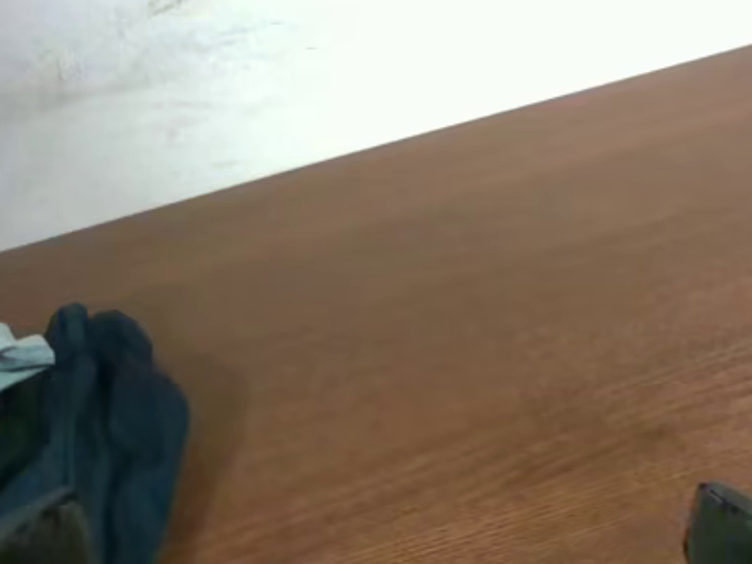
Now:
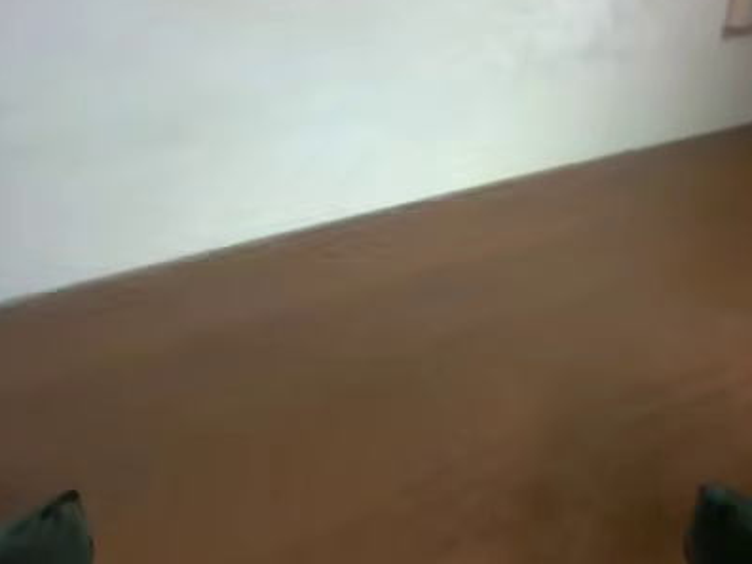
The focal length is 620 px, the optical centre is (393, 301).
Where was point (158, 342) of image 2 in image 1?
[340, 225]
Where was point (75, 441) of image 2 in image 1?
[267, 313]
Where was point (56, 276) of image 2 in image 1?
[243, 166]
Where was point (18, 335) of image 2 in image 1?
[213, 220]
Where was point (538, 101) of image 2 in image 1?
out of view
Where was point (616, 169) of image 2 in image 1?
out of view
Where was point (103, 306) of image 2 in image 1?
[287, 194]
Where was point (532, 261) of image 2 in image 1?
out of view
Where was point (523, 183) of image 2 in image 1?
[739, 51]
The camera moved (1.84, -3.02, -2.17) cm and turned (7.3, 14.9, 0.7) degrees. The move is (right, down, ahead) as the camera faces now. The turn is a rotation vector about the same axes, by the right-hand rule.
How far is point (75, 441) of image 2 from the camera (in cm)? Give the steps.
Match in image 1: (267, 313)
Lens distortion: small
With the camera's turn undone = (267, 313) rotated by (-7.3, -14.9, -0.7) degrees = (83, 401)
Disparity in y = 401 - 441 = -40 px
Pixels from centre = 401 - 301 = 100 px
Depth = (focal length * move down - pixels from centre * move ahead) / disparity = (620 * (-3.02) - 100 * (-2.17)) / (-40) = (-1872.4 - (-217)) / (-40) = -1655.4 / (-40) = 41.4 cm
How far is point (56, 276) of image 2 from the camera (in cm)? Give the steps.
Match in image 1: (243, 166)
Lens distortion: small
With the camera's turn undone = (243, 166) rotated by (-7.3, -14.9, -0.7) degrees = (60, 241)
Disparity in y = 241 - 276 = -35 px
Pixels from centre = 241 - 301 = -60 px
Depth = (focal length * move down - pixels from centre * move ahead) / disparity = (620 * (-3.02) - (-60) * (-2.17)) / (-35) = (-1872.4 - 130.2) / (-35) = -2002.6 / (-35) = 57.2 cm
